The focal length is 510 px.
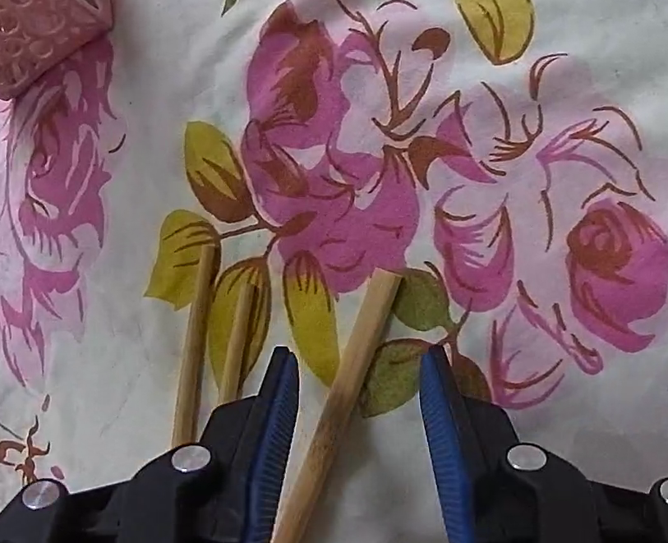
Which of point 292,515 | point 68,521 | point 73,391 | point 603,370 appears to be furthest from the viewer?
point 73,391

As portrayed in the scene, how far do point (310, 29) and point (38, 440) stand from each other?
0.187m

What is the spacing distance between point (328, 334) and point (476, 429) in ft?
0.210

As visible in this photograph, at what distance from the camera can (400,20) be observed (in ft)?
0.454

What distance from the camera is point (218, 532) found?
2.60 inches

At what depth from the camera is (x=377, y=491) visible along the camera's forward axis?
0.446ft

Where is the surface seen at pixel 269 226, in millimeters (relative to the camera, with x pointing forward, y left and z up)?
(148, 19, 13)

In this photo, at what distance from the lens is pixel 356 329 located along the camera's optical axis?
5.43 inches

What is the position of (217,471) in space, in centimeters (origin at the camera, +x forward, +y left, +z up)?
(7.8, 1.9, -3.3)

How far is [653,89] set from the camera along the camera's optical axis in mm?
116

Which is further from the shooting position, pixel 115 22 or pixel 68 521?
pixel 115 22

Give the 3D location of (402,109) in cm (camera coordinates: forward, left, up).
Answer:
(13.8, -1.9, 4.6)

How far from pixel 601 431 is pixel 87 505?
123mm

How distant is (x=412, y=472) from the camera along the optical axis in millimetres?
133

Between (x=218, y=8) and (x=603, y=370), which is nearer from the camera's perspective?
(x=603, y=370)

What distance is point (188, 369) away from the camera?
0.497 ft

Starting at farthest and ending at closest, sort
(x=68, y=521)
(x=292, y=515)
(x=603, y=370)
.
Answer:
(x=292, y=515) → (x=603, y=370) → (x=68, y=521)

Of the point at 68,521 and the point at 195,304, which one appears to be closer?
the point at 68,521

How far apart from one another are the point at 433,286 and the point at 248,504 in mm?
81

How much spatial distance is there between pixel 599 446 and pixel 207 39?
17.7 centimetres

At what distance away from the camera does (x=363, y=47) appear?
0.141 metres

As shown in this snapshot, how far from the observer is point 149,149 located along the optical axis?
0.163 m

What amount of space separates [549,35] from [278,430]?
127 mm
